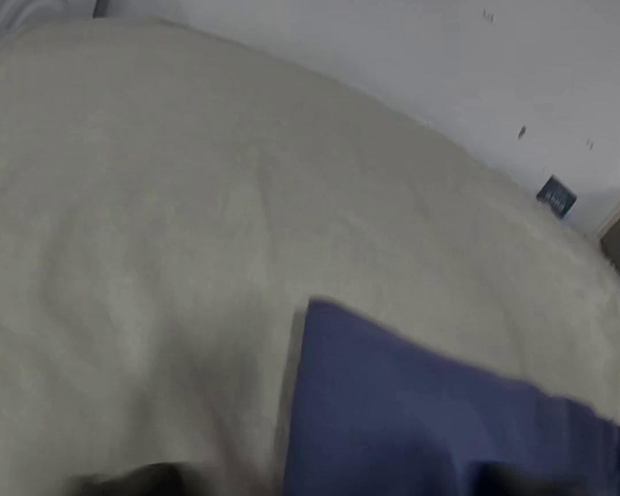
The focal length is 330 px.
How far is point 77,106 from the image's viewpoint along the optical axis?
17.4cm

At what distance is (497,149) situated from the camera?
49.3 centimetres

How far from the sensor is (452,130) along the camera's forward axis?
1.624 ft

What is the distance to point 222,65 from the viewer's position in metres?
0.308

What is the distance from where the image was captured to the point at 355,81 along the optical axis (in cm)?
48.9
